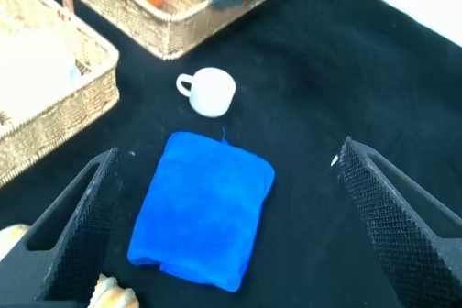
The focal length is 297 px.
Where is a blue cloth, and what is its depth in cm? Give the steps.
Position in the image: (204, 210)
Edge pixels: (148, 193), (257, 226)
Span in pixels = √((257 - 148)² + (226 - 193)²) = 114 px
Real span ≈ 11.4 cm
Depth = focal length × real span / span in pixels = 297 × 11.4 / 114 = 29.7 cm
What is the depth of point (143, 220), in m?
0.279
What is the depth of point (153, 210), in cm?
28.5
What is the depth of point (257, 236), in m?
0.320
